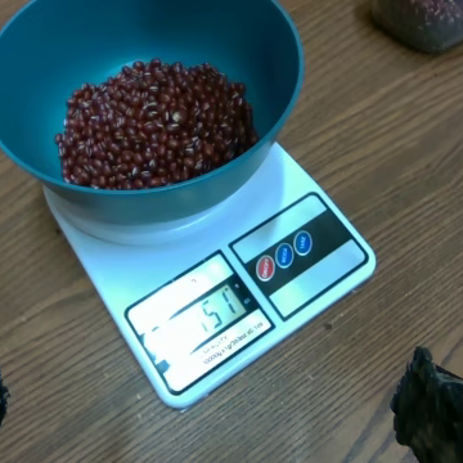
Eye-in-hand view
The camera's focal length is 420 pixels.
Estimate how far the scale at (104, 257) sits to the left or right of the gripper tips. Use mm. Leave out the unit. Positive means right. -62
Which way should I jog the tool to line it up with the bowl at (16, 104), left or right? left
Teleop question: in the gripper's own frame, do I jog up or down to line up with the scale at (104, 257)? down
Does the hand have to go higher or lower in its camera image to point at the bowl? up
